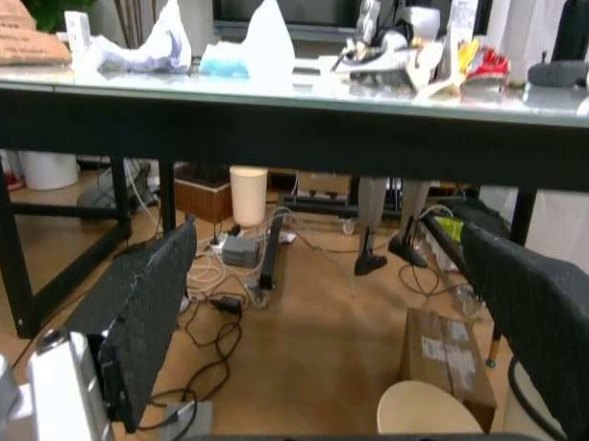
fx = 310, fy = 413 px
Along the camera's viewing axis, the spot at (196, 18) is 247.7cm out.
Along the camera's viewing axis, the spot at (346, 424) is 96.5cm out.
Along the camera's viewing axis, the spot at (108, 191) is 202.4cm out.
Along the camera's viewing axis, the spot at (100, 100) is 25.4cm out.
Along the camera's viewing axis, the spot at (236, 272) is 160.5cm out.
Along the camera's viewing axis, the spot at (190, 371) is 109.8cm out.
